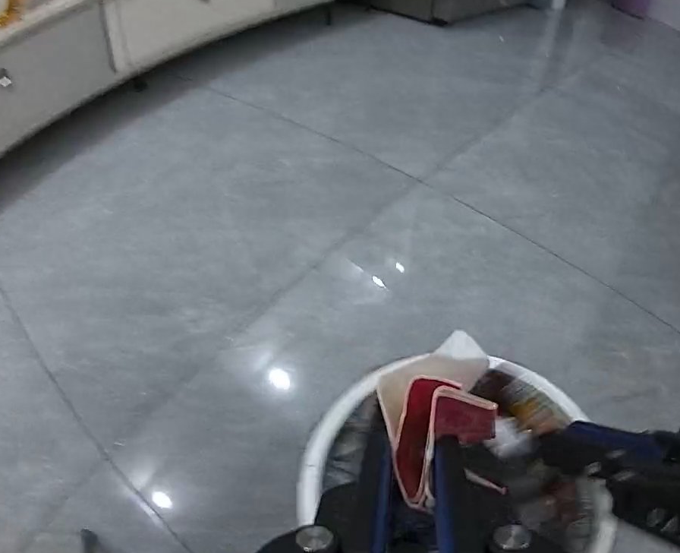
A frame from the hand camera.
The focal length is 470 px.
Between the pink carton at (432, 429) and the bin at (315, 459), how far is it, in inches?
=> 8.9
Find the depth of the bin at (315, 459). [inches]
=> 12.8
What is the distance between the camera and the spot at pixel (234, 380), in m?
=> 0.663
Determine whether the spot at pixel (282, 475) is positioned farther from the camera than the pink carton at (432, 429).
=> yes
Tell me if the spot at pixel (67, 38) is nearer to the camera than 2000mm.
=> yes
